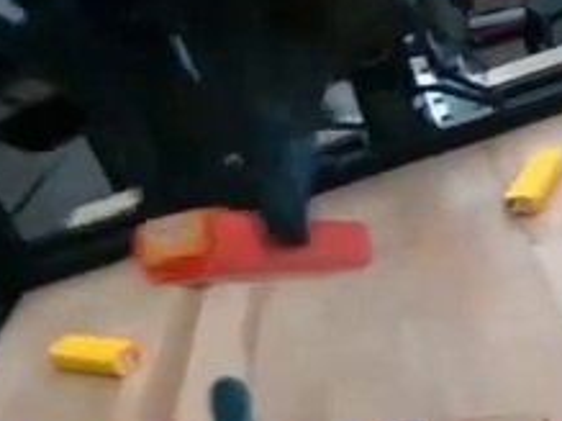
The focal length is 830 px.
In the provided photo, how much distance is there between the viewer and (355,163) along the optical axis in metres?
0.729

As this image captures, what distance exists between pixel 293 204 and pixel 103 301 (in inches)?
20.09

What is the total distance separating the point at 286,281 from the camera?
604 millimetres

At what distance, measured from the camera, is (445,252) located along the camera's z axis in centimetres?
55.3

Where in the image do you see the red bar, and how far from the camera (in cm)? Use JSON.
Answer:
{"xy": [255, 245], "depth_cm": 22.2}

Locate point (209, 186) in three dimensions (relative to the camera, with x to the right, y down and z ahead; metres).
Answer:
(-0.018, -0.006, 0.229)

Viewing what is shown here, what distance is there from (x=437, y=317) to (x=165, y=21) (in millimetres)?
294

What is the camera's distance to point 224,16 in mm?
226

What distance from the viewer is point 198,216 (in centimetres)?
21.5

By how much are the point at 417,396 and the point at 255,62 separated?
0.830ft

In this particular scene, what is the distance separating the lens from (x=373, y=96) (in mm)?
707

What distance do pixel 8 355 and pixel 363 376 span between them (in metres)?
0.329

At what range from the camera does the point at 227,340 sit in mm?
558

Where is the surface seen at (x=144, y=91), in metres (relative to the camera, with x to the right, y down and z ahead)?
(-0.034, -0.031, 0.234)

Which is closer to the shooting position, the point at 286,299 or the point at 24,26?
the point at 24,26

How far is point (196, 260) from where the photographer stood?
21.1 cm

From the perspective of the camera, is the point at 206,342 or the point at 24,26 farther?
the point at 206,342
